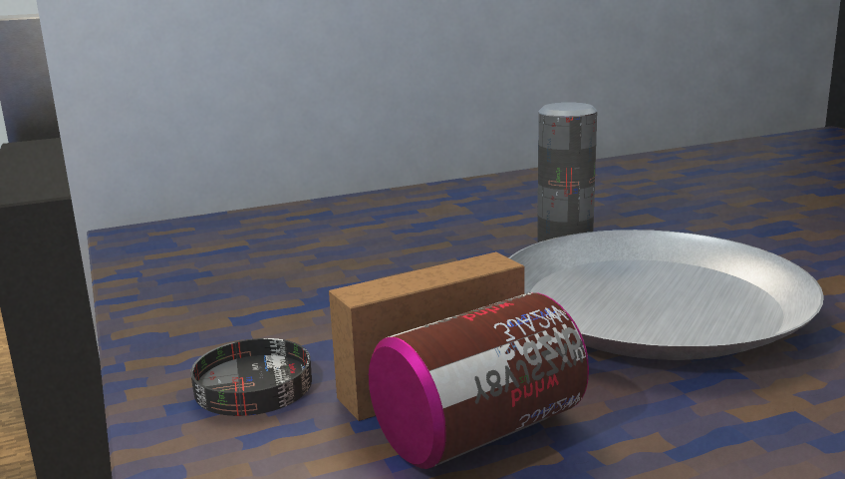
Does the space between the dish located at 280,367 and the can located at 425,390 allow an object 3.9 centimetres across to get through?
yes

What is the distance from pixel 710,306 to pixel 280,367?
approximately 33.0 centimetres

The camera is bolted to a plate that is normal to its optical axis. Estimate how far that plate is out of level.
approximately 71 deg

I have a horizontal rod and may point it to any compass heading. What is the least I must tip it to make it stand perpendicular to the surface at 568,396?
approximately 17 deg

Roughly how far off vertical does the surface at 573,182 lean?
approximately 0 deg

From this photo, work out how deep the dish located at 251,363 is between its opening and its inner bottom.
approximately 1.2 centimetres

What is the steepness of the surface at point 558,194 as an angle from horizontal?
approximately 90 deg

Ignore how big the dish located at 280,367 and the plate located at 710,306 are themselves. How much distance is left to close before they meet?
approximately 15.3 centimetres

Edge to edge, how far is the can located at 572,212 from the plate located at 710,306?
approximately 1.6 centimetres

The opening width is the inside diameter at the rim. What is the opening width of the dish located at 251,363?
approximately 7.5 centimetres

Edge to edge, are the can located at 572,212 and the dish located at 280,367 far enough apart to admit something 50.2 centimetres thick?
no

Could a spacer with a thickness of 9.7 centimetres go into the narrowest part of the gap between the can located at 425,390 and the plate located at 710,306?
no

